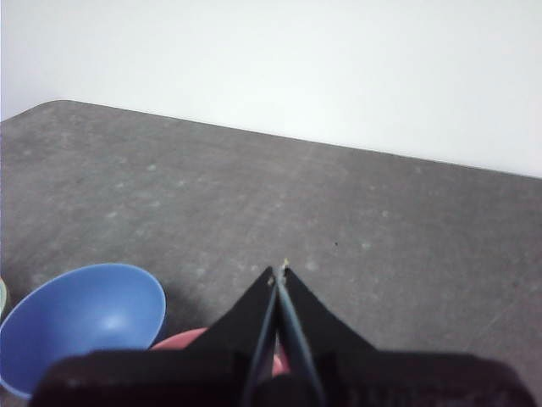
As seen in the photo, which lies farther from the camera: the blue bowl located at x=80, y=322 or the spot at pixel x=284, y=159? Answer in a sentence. Of the blue bowl located at x=80, y=322 and the spot at pixel x=284, y=159, the camera is farther from the spot at pixel x=284, y=159.
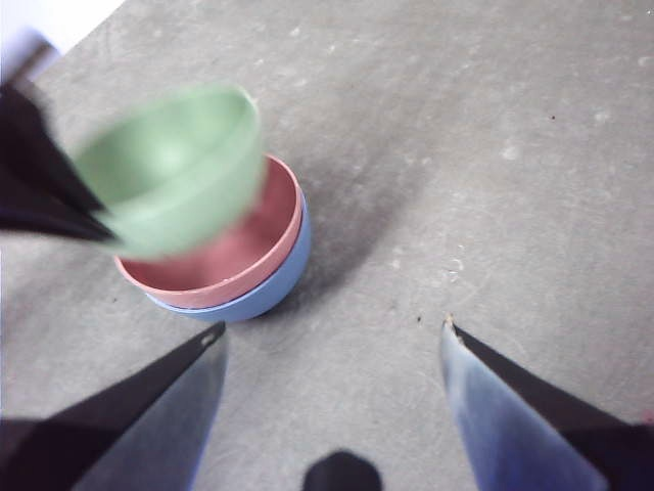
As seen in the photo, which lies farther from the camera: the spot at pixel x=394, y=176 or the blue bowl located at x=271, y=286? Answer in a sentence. Of the spot at pixel x=394, y=176 and the blue bowl located at x=271, y=286, the camera is farther from the spot at pixel x=394, y=176.
